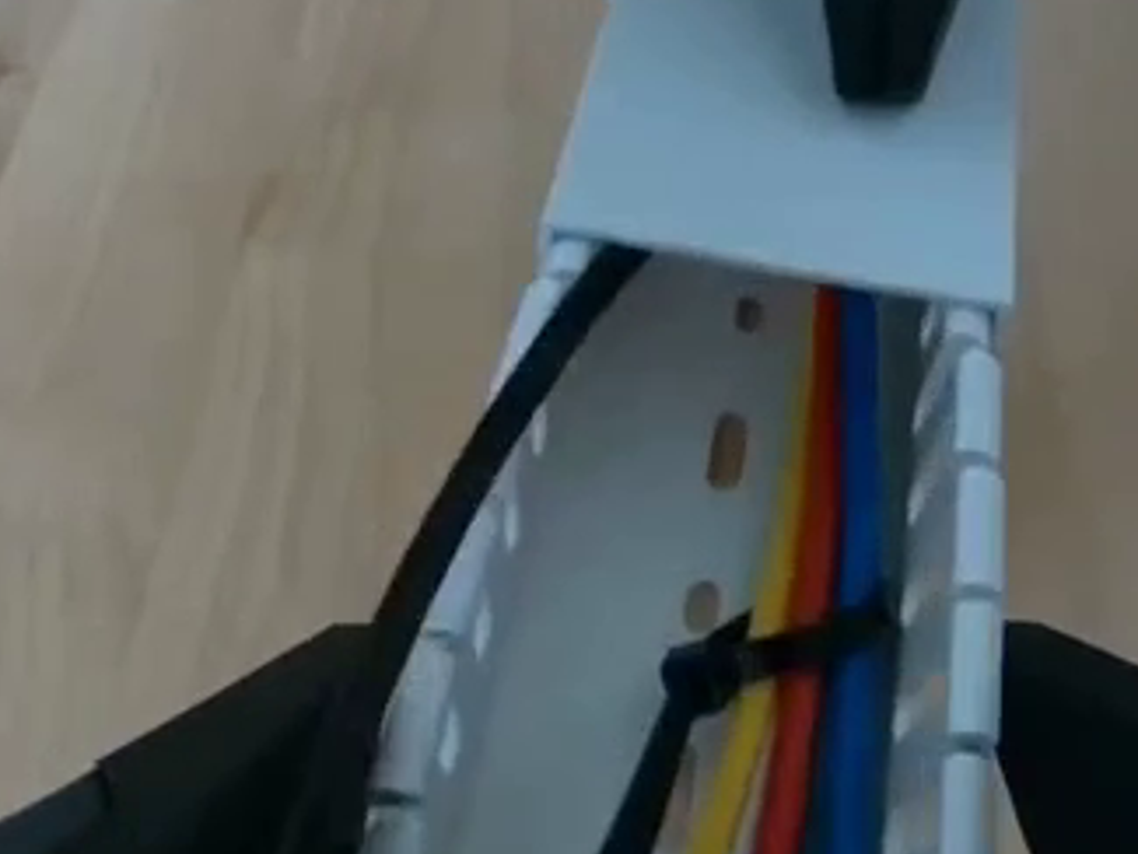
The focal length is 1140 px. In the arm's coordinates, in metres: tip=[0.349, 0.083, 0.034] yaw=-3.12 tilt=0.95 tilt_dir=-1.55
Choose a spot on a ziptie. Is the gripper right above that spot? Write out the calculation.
Ziptie: pixel (775, 663)
Where the gripper would land: (683, 778)
Error right in the image ≈ 0.011 m
Error up in the image ≈ 0.012 m
Image right, in the arm's axes = (cos(yaw), sin(yaw)) = (cos(-3.12), sin(-3.12)) = (-1.000, -0.022)
Image up, in the arm's axes = (-sin(yaw), cos(yaw)) = (0.022, -1.000)
Move = error right · image right + error up · image up = 0.011 · (-1.000, -0.022) + 0.012 · (0.022, -1.000) = (-0.011, -0.012) m
Target = tip + move = (0.349, 0.083) + (-0.011, -0.012) = (0.338, 0.071) m
Length of the move = √((-0.011)² + (-0.012)²) = 0.016 m
Lined up (within 0.02 m)? 0.016 < 0.02, so yes
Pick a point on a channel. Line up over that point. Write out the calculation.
Channel: pixel (677, 505)
Where the gripper would land: (683, 778)
Error right in the image ≈ 0.001 m
Error up in the image ≈ 0.038 m
Image right, in the arm's axes = (cos(yaw), sin(yaw)) = (cos(-3.12), sin(-3.12)) = (-1.000, -0.022)
Image up, in the arm's axes = (-sin(yaw), cos(yaw)) = (0.022, -1.000)
Move = error right · image right + error up · image up = 0.001 · (-1.000, -0.022) + 0.038 · (0.022, -1.000) = (0.000, -0.038) m
Target = tip + move = (0.349, 0.083) + (0.000, -0.038) = (0.349, 0.045) m
Length of the move = √(0.000² + (-0.038)²) = 0.038 m
Lined up already (within 0.02 m)? 0.038 ≥ 0.02, so no
